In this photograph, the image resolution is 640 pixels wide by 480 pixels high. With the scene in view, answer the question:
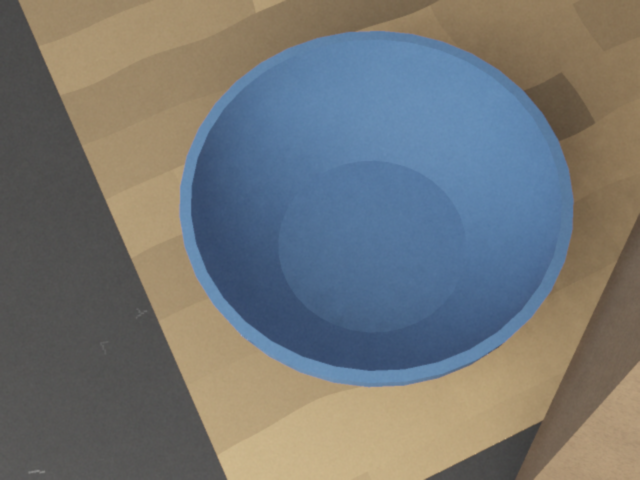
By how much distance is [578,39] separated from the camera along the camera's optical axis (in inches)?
12.68

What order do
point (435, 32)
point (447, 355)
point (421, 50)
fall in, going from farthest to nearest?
1. point (435, 32)
2. point (421, 50)
3. point (447, 355)

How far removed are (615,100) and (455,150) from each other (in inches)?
2.31

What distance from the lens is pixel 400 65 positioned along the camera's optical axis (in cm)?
28.7

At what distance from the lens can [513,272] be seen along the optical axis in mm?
272

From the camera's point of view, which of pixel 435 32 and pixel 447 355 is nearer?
pixel 447 355

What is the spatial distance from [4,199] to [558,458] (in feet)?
0.627

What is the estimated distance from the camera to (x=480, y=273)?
0.922ft

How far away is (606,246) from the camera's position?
0.958ft

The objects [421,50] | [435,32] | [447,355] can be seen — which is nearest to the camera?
[447,355]

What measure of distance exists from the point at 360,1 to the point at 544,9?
0.061 metres

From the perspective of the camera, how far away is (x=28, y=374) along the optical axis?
0.281m

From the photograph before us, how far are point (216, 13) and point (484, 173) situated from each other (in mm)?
107

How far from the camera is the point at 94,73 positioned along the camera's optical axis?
12.64 inches

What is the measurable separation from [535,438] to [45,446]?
133 mm

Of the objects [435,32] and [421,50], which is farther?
[435,32]

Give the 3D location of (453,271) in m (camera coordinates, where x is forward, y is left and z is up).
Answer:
(0.285, -0.038, -0.009)

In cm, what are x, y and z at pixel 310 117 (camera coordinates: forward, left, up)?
(29.5, 0.3, 3.6)

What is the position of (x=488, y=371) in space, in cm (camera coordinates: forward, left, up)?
(27.7, -4.7, -3.7)

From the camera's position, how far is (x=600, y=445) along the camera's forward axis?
0.553ft

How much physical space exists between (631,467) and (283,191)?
0.492 ft

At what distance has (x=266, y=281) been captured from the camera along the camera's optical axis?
281 millimetres
